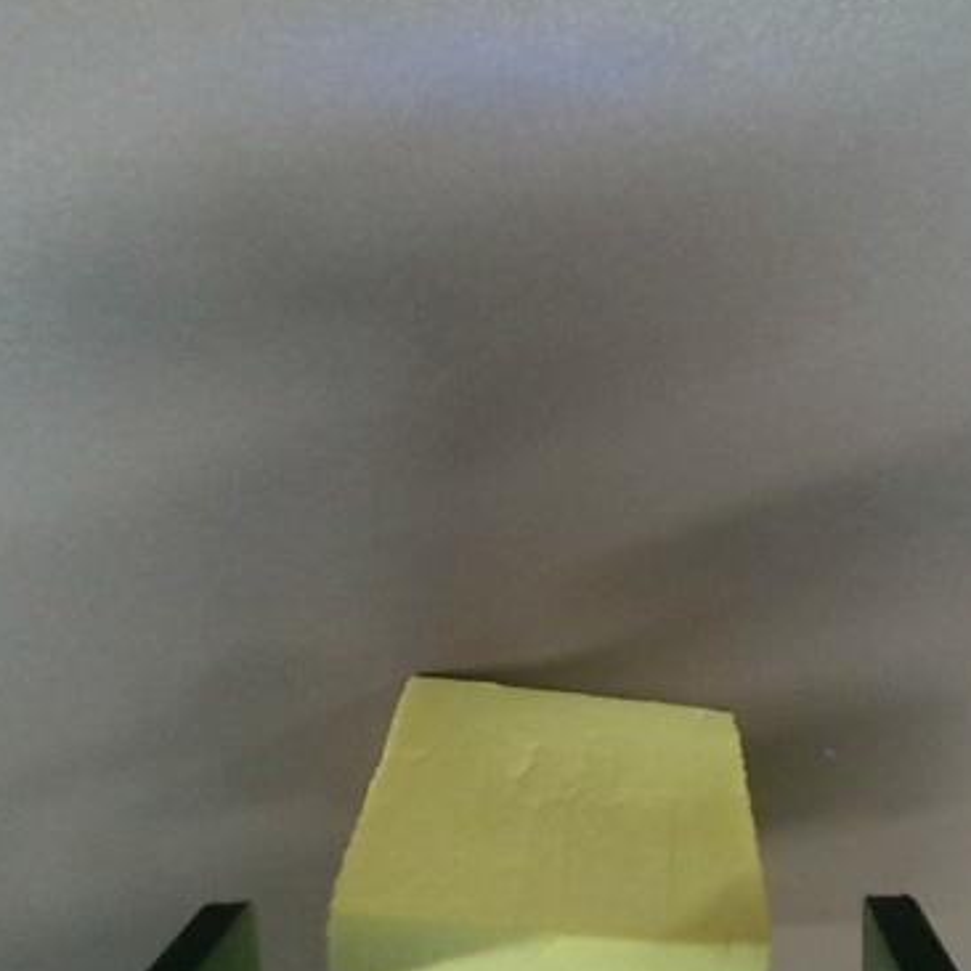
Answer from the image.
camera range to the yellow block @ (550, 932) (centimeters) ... 13.1
